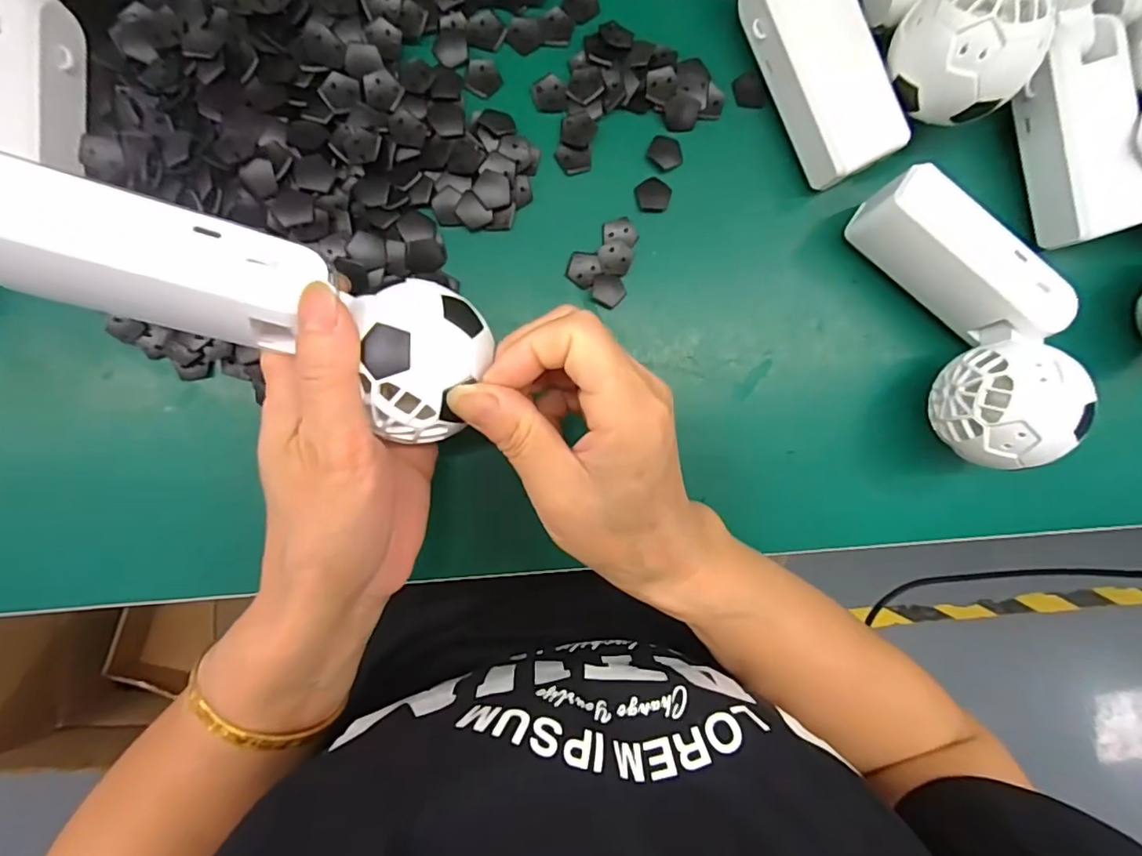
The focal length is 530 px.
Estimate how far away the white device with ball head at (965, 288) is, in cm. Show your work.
Edges: (915, 164), (1051, 463)
Real size ≈ 16.7 cm
Size in the image = √((1051 - 915)² + (463 - 164)²) = 328 px
Distance from the camera = focal length · real size / size in the image = 530 · 16.7 / 328 = 27.0 cm
